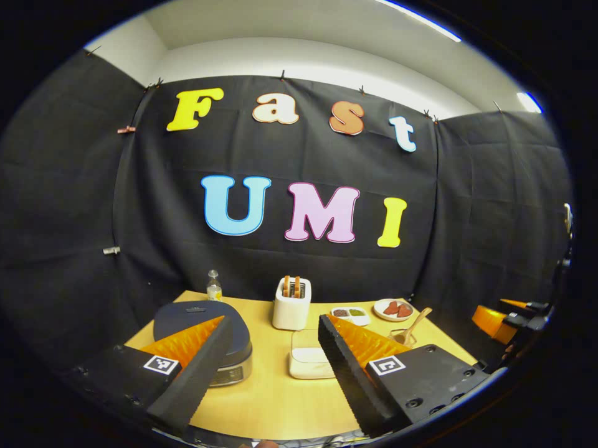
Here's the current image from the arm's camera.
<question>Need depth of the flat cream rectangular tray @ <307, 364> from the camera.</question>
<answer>43.0 centimeters</answer>
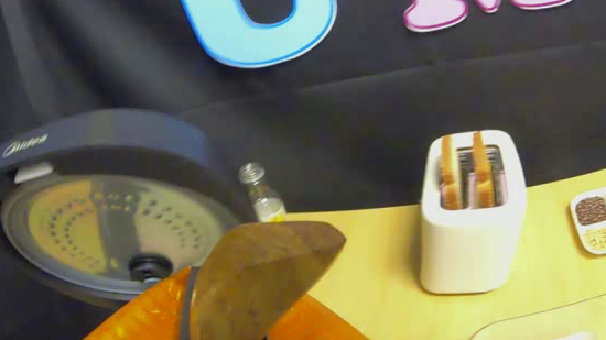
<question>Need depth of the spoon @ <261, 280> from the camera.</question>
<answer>8.5 centimeters</answer>
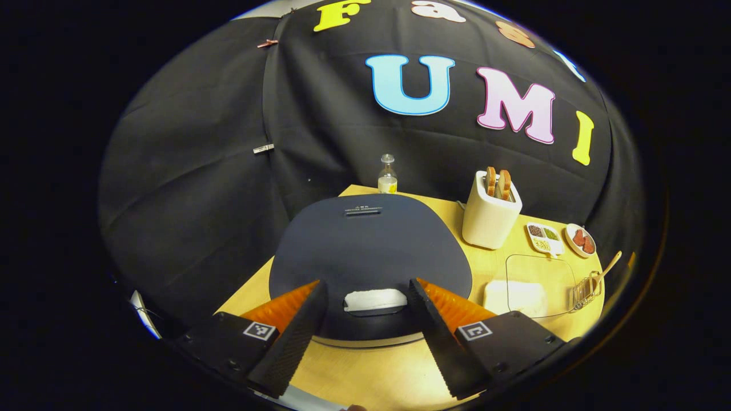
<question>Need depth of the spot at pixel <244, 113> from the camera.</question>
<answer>56.1 centimeters</answer>
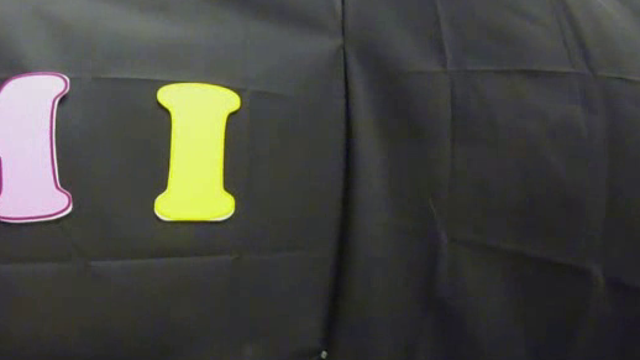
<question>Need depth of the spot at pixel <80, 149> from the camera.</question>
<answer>63.7 centimeters</answer>
